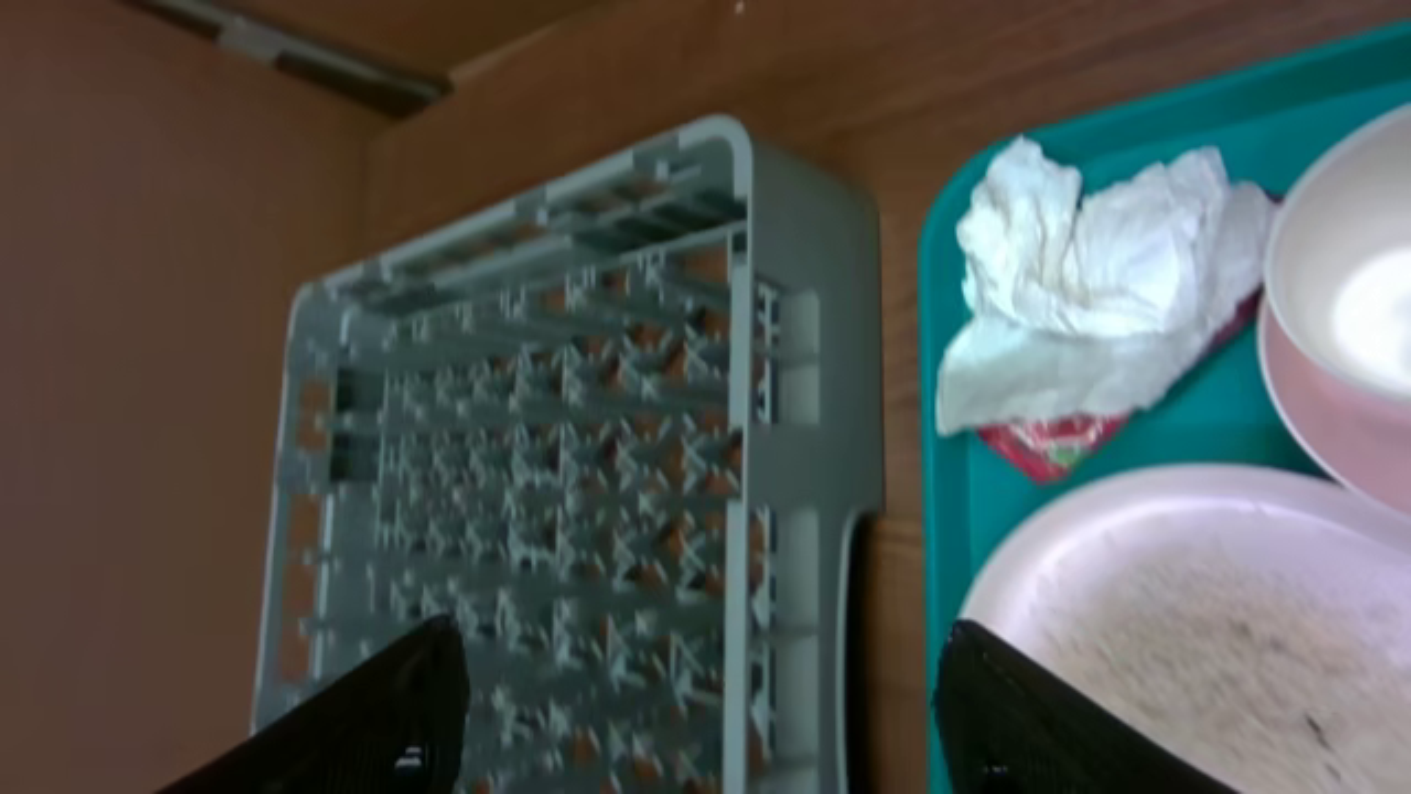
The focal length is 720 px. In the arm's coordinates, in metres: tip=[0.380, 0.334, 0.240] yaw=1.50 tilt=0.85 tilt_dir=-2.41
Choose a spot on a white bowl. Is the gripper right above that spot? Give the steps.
White bowl: pixel (1339, 245)
Going straight down, the gripper lands at: (1082, 542)
Offset right in the picture ~ 0.080 m
Offset up in the picture ~ 0.094 m
Picture right, in the arm's axes = (cos(yaw), sin(yaw)) = (cos(1.50), sin(1.50)) = (0.071, 0.997)
Picture up, in the arm's axes = (-sin(yaw), cos(yaw)) = (-0.997, 0.071)
Move = offset right * picture right + offset up * picture up = 0.080 * (0.071, 0.997) + 0.094 * (-0.997, 0.071) = (-0.088, 0.086) m
New position = tip + move = (0.380, 0.334) + (-0.088, 0.086) = (0.292, 0.420) m
Length of the move = sqrt((-0.088)**2 + 0.086**2) = 0.123 m
Lined up (within 0.02 m)? 0.123 >= 0.02, so no
